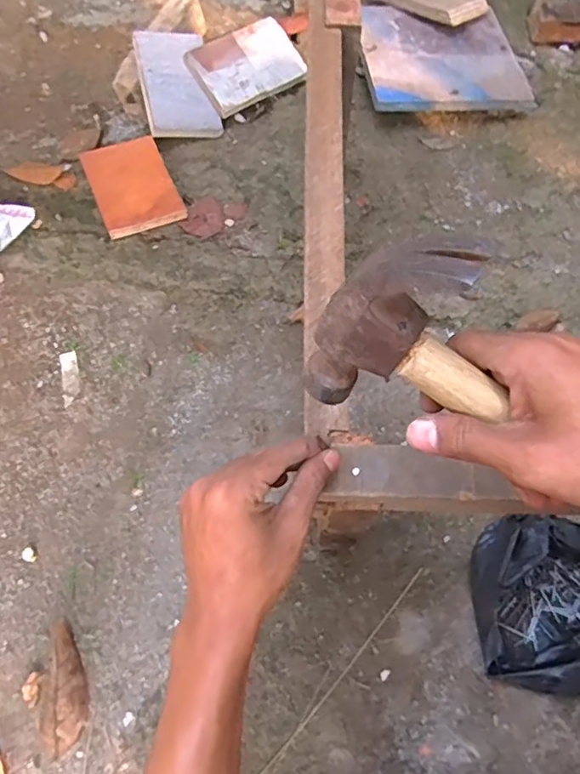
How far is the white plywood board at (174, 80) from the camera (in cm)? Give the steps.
Edges: (166, 32), (188, 138)
Physical size: about 16.6 cm
Size in pixels = sqrt((188 - 166)^2 + (138 - 32)^2) = 108 px
Focal length: about 570 px
Distance from the camera = focal length * physical size / size in pixels = 570 * 16.6 / 108 = 87.6 cm
